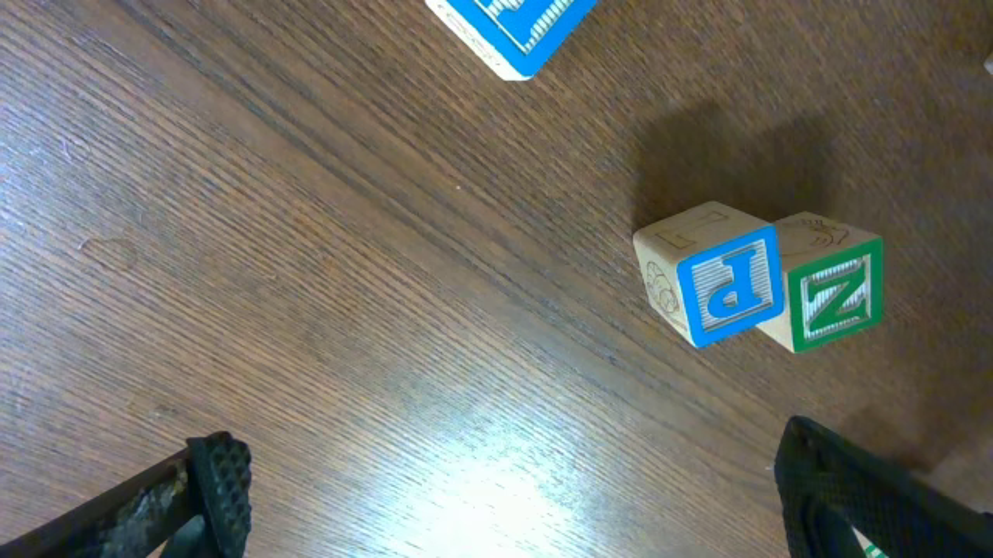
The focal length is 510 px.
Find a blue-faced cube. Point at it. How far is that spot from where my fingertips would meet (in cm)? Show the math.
Where the fingertips would meet: pixel (491, 458), depth ≈ 9.5 cm
Blue-faced cube: pixel (708, 250), depth ≈ 13.7 cm
Forward = object depth − fingertip depth = 13.7 − 9.5 = 4.2 cm
Right of the fingertips ≈ 5.8 cm
Down from the fingertips ≈ -4.2 cm
Straight-line distance = √(forward² + right² + down²) = √(4.2² + 5.8² + (-4.2)²) = 8.3 cm
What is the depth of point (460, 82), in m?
0.14
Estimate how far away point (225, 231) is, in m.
0.14
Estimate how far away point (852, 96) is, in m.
0.16
